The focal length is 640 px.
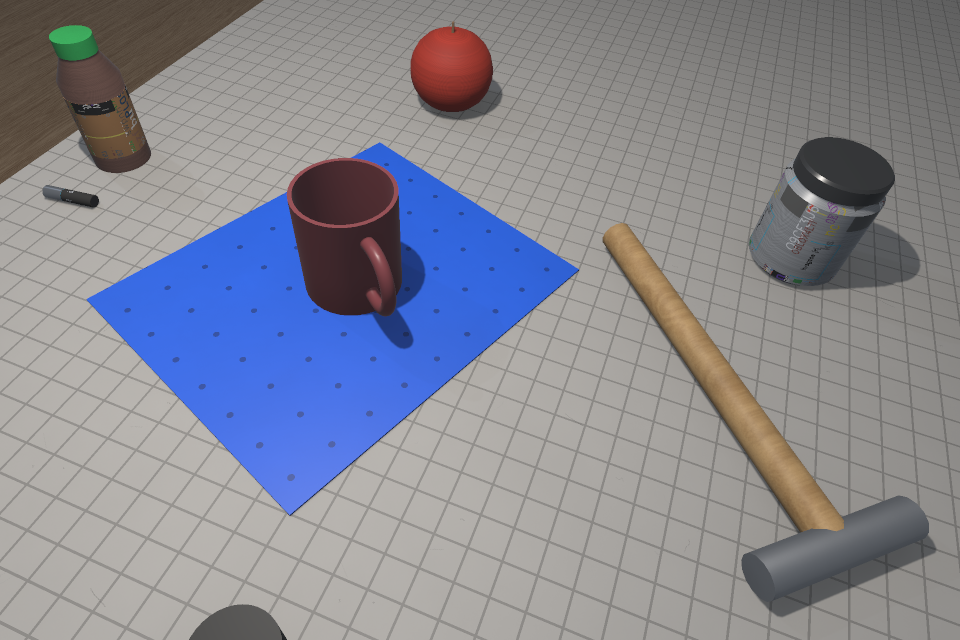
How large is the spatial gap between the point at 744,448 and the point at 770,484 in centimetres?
2.7

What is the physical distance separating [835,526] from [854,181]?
0.24m

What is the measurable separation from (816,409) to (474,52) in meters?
0.43

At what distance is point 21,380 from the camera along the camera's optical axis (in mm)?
426

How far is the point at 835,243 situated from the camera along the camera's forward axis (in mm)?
486

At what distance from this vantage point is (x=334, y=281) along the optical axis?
45.0cm

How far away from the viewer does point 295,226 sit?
0.43m

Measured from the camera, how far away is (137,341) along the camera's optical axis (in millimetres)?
450

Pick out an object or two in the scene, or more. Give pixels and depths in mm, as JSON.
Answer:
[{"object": "jar", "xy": [820, 210], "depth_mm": 470}, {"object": "hammer", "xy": [769, 453], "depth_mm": 400}]

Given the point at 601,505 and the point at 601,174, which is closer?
the point at 601,505

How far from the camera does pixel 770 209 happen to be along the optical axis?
0.51 metres

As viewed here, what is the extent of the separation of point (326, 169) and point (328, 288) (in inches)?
3.33

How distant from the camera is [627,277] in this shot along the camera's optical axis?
0.51 metres

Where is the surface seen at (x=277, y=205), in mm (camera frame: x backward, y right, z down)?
(-551, -173, -98)

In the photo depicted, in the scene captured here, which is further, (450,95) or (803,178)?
(450,95)

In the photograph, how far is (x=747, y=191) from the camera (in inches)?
23.93

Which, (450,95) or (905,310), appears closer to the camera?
(905,310)

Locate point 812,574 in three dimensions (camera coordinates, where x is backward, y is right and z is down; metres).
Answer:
(-0.354, 0.183, 0.140)
